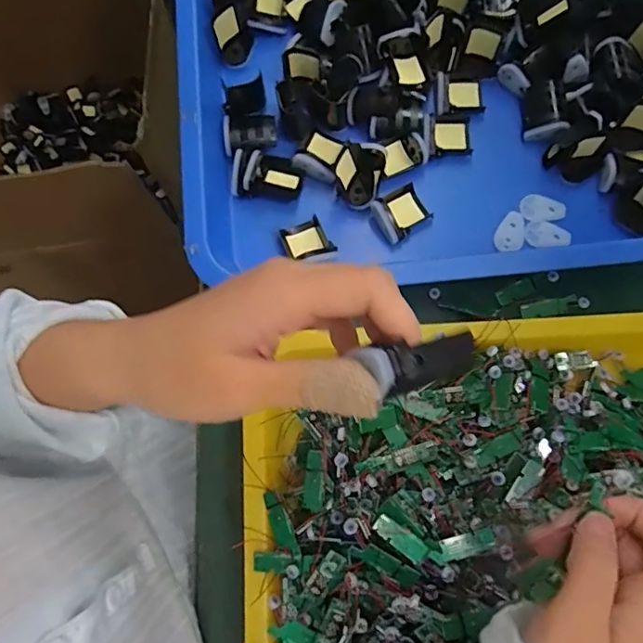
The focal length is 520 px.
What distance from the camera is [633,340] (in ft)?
1.21

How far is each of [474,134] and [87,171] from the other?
0.42 m

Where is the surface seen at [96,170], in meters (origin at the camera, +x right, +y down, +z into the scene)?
(-0.247, -0.167, 0.594)

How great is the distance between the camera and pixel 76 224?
61.3cm

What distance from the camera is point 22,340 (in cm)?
23.2

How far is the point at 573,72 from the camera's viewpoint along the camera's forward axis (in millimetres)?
426

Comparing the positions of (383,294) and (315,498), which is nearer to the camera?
(383,294)

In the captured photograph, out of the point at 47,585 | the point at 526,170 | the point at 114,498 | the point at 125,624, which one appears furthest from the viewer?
the point at 526,170

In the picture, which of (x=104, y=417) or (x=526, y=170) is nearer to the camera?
(x=104, y=417)

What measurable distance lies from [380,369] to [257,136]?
0.974 ft

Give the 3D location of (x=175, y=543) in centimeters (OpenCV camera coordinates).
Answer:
(-10.3, 15.9, 38.1)

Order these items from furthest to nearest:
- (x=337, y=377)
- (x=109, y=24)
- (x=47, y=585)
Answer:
(x=109, y=24)
(x=47, y=585)
(x=337, y=377)

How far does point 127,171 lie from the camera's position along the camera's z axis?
0.60 m

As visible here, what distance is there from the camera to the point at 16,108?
3.774 ft

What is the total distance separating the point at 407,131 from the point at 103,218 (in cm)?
37.4

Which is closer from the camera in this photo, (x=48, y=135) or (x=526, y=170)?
(x=526, y=170)

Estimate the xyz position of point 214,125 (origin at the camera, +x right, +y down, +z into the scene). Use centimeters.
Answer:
(-8.4, -15.6, 42.3)

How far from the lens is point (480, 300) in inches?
15.68

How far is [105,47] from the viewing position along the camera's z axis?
110.1 centimetres

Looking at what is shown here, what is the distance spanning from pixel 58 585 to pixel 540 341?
0.32 meters

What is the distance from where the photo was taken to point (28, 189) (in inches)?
23.15

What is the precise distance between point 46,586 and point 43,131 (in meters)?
1.15

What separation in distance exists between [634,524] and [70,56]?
4.147ft
